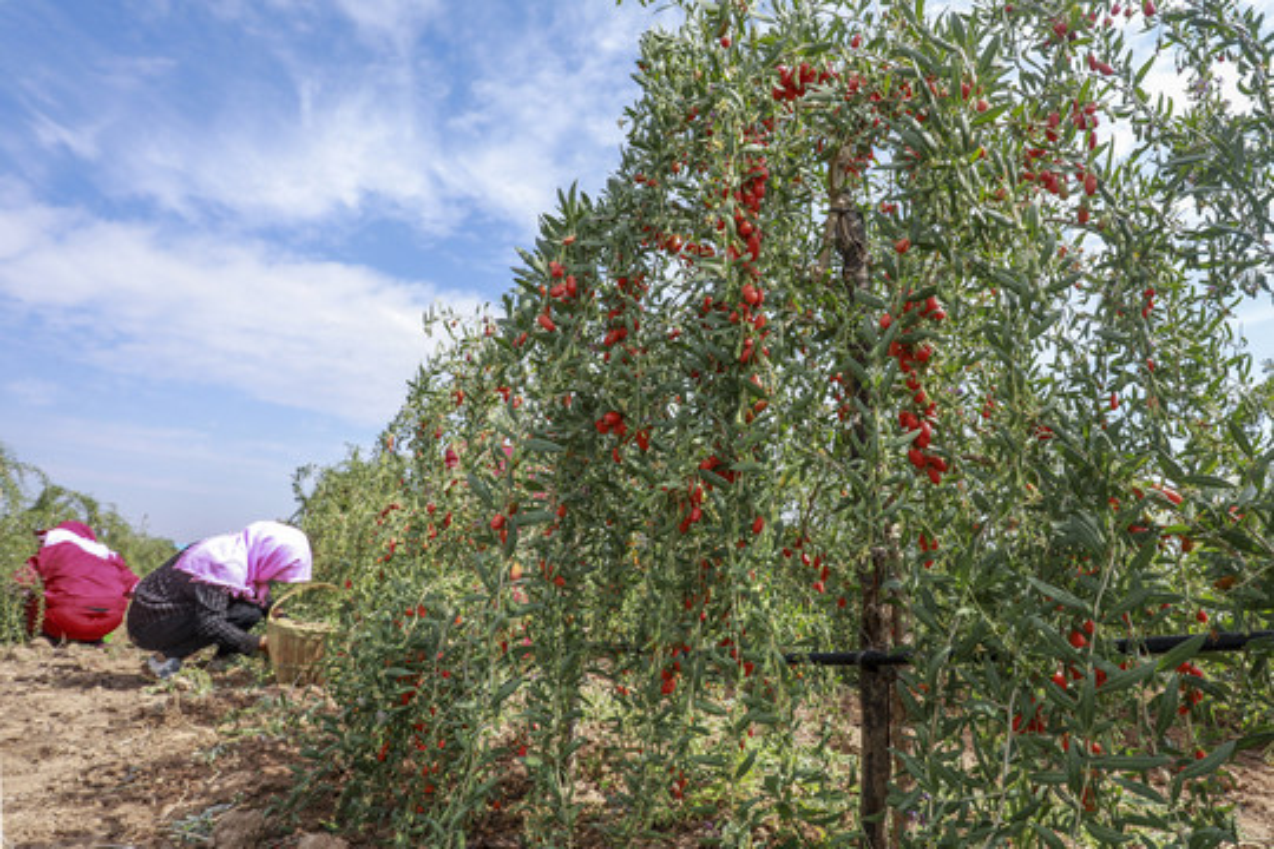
Q1. So how long's the woven basket, in feet?
A1. 1.4 ft

